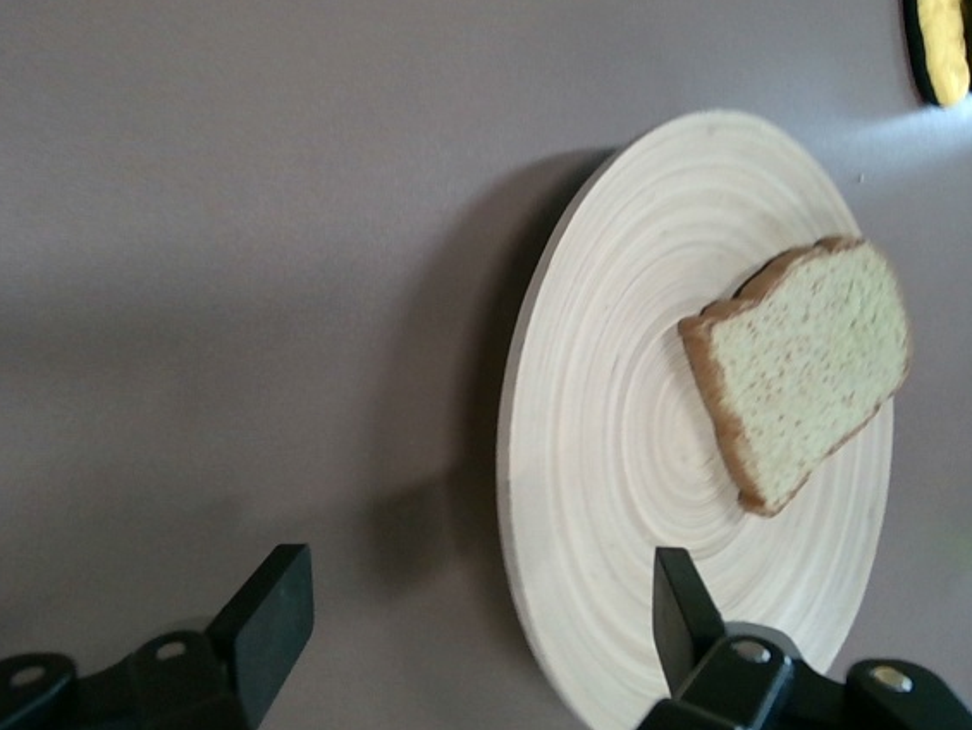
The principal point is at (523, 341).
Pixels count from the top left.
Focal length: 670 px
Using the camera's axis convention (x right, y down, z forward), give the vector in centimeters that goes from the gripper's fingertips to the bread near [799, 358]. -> (15.7, -5.3, 18.9)
